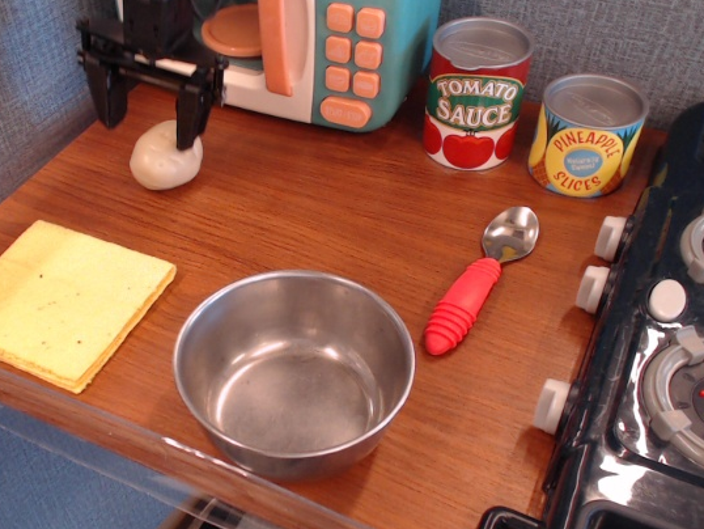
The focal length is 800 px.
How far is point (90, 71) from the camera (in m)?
0.514
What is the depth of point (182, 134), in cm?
52.4
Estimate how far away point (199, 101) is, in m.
0.504
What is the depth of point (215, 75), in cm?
50.0
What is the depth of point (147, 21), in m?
0.482
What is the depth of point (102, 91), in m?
0.521
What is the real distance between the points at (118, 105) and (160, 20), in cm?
8.6
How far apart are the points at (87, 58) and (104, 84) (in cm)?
1.9
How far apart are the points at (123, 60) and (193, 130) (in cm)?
6.4
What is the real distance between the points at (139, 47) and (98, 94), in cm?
4.9
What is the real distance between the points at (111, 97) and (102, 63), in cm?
2.6
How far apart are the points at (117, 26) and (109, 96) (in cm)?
4.4
